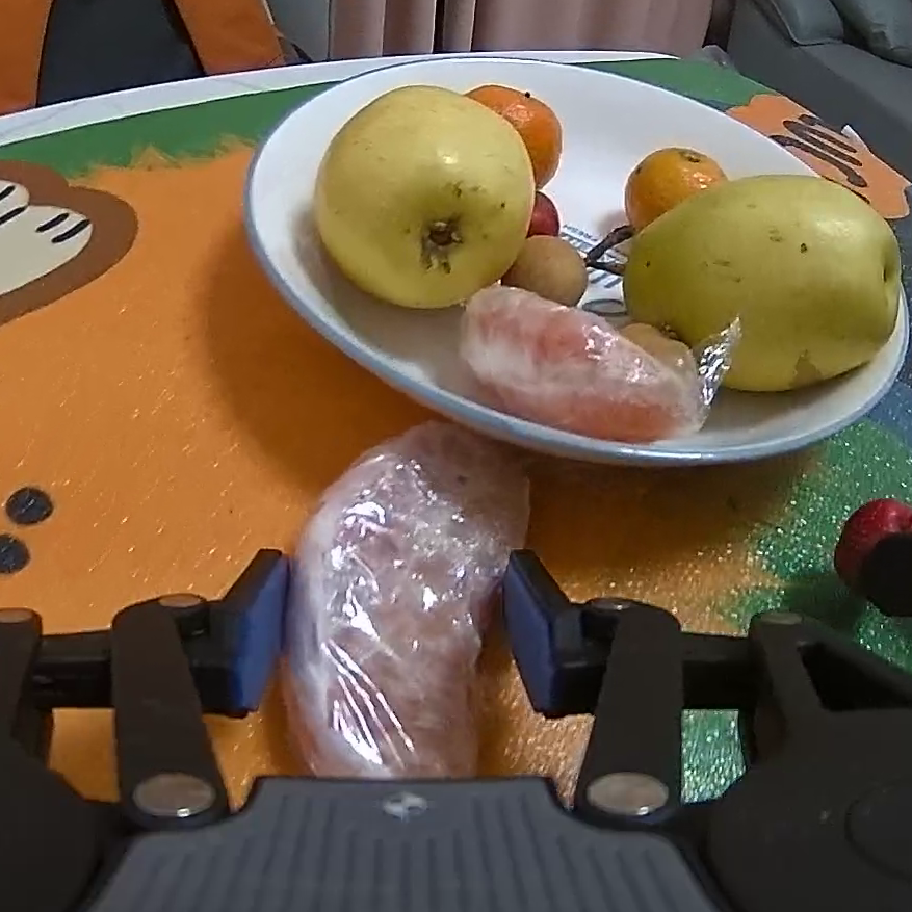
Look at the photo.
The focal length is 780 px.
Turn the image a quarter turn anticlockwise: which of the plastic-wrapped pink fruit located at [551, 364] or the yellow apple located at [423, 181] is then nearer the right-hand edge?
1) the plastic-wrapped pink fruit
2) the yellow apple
1
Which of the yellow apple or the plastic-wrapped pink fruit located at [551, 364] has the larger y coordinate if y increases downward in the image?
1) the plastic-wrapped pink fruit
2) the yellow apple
1
